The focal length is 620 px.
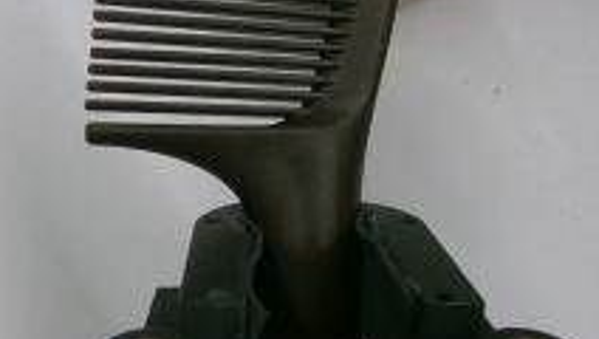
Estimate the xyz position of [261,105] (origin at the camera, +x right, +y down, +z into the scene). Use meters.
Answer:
(-0.006, -0.010, 0.101)

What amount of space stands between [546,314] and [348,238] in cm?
14.5

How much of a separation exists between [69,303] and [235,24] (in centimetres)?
12.2

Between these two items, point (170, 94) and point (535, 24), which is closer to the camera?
point (170, 94)

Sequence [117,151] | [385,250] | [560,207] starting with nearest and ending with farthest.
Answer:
[385,250]
[117,151]
[560,207]

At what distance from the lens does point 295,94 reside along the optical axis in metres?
0.101

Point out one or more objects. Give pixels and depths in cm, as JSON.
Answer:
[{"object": "dark wide-toothed comb", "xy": [258, 38], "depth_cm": 10.2}]

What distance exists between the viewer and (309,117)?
99 mm

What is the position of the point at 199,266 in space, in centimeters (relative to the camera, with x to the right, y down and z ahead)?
(-1.4, 1.3, 8.2)

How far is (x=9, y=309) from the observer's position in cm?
17.9

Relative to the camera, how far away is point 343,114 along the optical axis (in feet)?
0.326

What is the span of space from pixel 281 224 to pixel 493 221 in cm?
14.7

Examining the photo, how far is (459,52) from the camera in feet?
0.818

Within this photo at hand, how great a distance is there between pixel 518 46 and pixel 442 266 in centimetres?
19.6

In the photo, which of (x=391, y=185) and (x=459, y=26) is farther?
(x=459, y=26)

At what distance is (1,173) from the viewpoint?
0.640 feet

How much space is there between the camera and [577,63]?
259mm

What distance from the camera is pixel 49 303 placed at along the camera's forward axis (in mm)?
183
